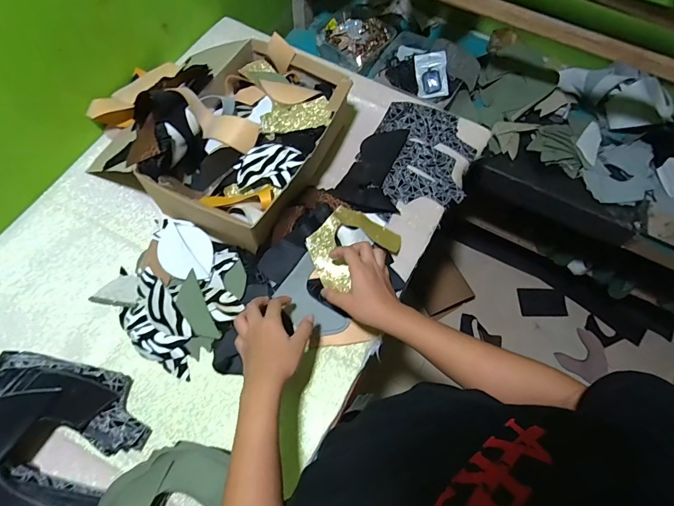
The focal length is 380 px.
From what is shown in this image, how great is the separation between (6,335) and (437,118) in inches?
30.61

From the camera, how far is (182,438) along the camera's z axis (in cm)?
49.9

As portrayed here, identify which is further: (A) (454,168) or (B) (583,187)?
(B) (583,187)

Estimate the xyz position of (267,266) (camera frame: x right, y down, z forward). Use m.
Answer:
(-0.107, 0.021, 0.580)

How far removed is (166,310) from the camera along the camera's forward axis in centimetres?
54.5

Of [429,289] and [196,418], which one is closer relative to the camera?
[196,418]

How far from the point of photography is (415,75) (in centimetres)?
85.4

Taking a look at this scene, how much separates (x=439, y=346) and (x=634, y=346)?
4.150 ft

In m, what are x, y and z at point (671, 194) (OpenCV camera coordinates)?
(0.727, -0.127, 0.819)

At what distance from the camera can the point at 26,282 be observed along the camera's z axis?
56.6 centimetres

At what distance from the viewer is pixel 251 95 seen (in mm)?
637

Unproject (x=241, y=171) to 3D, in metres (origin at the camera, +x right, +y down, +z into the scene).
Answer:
(-0.148, -0.127, 0.588)

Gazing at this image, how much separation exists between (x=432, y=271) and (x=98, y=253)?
3.632 ft

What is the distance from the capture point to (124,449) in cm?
48.8

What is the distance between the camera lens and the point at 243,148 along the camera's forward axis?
0.593 m

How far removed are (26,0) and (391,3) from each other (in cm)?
84.9

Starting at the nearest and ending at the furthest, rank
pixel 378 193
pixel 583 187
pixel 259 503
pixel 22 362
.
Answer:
pixel 259 503
pixel 22 362
pixel 378 193
pixel 583 187

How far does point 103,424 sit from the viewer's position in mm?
482

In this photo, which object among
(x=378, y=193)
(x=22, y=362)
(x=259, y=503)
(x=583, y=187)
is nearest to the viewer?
(x=259, y=503)

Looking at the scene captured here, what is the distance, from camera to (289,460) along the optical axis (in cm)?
49.2

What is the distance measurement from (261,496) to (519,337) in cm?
122.3

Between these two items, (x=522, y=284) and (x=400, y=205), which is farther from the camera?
(x=522, y=284)

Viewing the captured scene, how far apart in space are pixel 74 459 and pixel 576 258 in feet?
4.122
